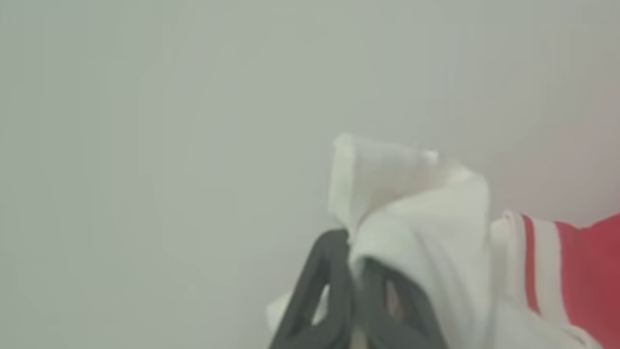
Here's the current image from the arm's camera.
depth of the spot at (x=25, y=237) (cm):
25.3
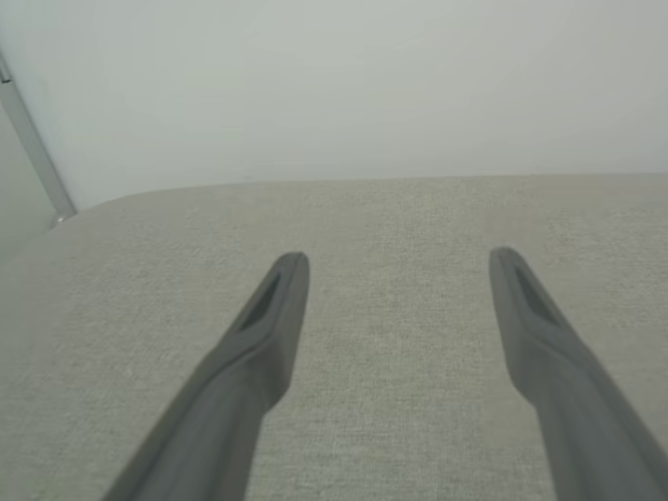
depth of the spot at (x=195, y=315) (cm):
30.5
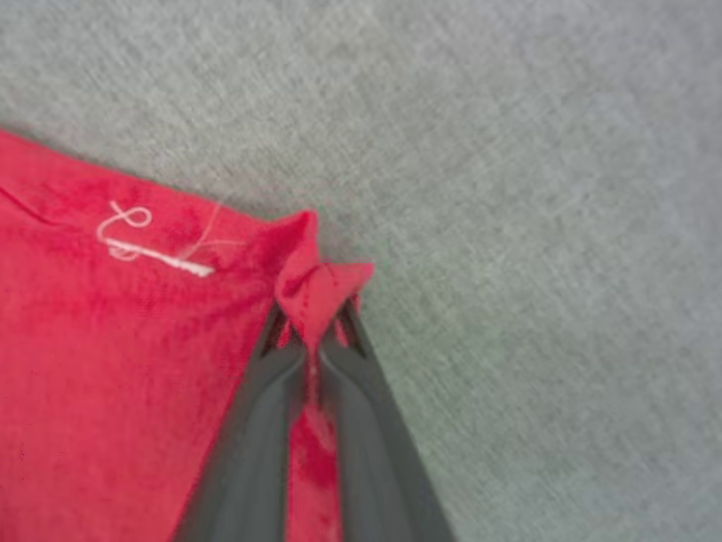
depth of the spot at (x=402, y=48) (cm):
10.2
